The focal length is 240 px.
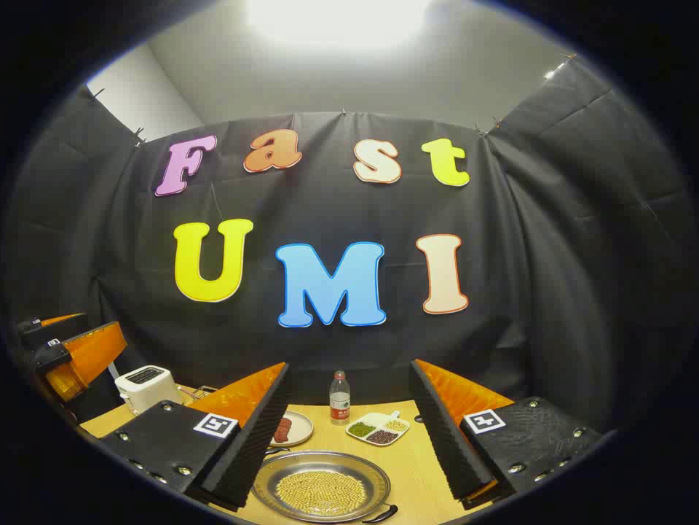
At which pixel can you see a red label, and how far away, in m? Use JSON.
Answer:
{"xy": [340, 413], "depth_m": 0.557}

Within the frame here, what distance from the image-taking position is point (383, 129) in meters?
0.846

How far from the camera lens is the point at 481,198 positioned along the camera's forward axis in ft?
2.633

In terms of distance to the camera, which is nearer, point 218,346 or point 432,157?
point 218,346

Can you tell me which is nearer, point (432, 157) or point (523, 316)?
point (523, 316)

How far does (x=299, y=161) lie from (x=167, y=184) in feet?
1.937

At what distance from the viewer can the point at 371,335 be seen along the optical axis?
2.379 feet

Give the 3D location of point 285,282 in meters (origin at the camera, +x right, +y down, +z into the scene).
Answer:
(-0.207, 0.073, 0.729)

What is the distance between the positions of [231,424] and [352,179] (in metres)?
0.837

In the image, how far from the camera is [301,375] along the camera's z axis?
696mm

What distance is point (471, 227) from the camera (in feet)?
2.579

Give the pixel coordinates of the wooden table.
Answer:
[421, 467]

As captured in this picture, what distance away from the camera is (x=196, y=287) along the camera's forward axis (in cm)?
66.5

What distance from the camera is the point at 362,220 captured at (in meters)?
0.772

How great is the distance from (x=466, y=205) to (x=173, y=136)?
140.6 cm

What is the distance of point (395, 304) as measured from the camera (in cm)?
74.1

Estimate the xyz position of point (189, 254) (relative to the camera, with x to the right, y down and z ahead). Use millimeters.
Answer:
(-552, -34, 675)

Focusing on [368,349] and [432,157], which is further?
[432,157]

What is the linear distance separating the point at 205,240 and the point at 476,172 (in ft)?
3.608
